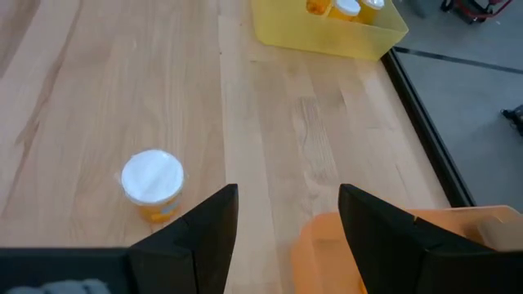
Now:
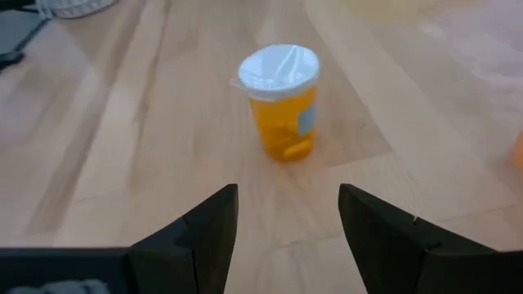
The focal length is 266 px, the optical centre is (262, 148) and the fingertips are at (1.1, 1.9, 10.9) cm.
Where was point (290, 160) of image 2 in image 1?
[155, 222]
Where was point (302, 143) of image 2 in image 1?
[165, 215]
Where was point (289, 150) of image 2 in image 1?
[155, 215]
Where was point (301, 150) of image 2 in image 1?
[164, 217]
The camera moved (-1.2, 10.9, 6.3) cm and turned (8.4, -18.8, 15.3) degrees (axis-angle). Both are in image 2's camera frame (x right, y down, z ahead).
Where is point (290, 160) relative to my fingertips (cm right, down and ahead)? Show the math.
In image 1: (155, 222)
Lens distortion: small
Without the rotation = (155, 222) rotated by (-8.4, 18.8, -15.3) degrees = (271, 274)
Disparity in y = 274 - 160 = 114 px
Pixels from centre = 274 - 148 = 126 px
Depth = (focal length × move down - pixels from centre × move ahead) / disparity = (266 × 10.9 - 126 × 6.3) / 114 = (2899.4 - 793.8) / 114 = 2105.6 / 114 = 18.5 cm
Right of the camera = (x - centre x) × depth / focal length = (290 - 262) × 18.5 / 266 = 1.9 cm
Down from the camera = (y - centre y) × depth / focal length = (160 - 148) × 18.5 / 266 = 0.8 cm
From the fingertips = (right, down, depth) - fingertips = (1.9, 0.8, 18.5) - (1.1, 1.9, 10.9) = (0.8, -1.1, 7.6) cm
Would the fingertips close on that exact spot? no
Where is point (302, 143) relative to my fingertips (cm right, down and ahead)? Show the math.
In image 1: (165, 215)
Lens distortion: small
Without the rotation = (165, 215) rotated by (-8.4, 18.8, -15.3) degrees = (279, 266)
Disparity in y = 266 - 143 = 123 px
Pixels from centre = 266 - 148 = 118 px
Depth = (focal length × move down - pixels from centre × move ahead) / disparity = (266 × 10.9 - 118 × 6.3) / 123 = (2899.4 - 743.4) / 123 = 2156 / 123 = 17.5 cm
Right of the camera = (x - centre x) × depth / focal length = (302 - 262) × 17.5 / 266 = 2.6 cm
Down from the camera = (y - centre y) × depth / focal length = (143 - 148) × 17.5 / 266 = -0.3 cm
From the fingertips = (right, down, depth) - fingertips = (2.6, -0.3, 17.5) - (1.1, 1.9, 10.9) = (1.5, -2.2, 6.6) cm
Would the fingertips close on that exact spot? no
